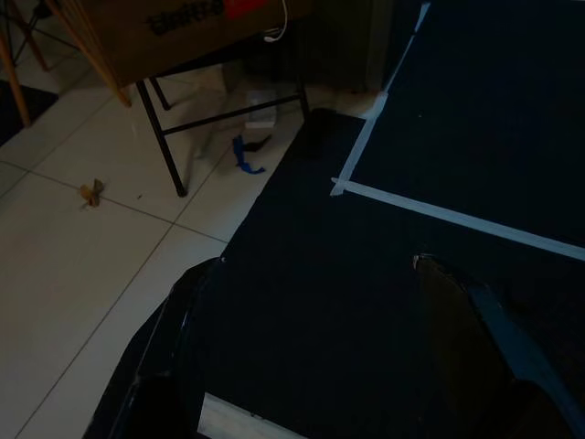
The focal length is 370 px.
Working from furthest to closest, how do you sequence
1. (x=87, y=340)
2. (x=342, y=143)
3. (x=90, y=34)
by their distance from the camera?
(x=342, y=143), (x=87, y=340), (x=90, y=34)

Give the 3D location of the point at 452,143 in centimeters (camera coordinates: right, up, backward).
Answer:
(44.8, 19.5, -103.5)

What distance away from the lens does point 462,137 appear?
3.423ft

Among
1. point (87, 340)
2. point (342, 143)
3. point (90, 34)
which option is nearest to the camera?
point (90, 34)

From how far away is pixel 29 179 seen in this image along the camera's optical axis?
44.98 inches

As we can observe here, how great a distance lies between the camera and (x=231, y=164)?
108.6 cm

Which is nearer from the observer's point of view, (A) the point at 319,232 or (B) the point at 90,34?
(B) the point at 90,34

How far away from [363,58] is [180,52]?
61.1cm

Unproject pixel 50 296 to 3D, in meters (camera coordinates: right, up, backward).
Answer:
(-0.579, -0.201, -0.889)

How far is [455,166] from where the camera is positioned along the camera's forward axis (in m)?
0.98

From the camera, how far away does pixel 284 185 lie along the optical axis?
101.2cm

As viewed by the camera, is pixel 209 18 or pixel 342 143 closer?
pixel 209 18

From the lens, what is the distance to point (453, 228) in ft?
2.86

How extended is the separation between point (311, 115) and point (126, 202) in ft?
2.00

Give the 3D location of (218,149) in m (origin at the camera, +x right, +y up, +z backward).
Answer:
(-0.225, 0.193, -1.131)

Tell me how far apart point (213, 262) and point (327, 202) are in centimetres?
86.6

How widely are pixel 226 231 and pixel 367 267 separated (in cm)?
36.1

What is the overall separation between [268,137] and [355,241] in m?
0.45

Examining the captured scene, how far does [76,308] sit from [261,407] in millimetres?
501

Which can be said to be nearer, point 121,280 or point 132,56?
point 132,56

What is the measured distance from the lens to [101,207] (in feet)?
3.42

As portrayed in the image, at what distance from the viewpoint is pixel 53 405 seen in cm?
74.5

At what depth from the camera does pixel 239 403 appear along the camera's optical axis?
0.69 meters
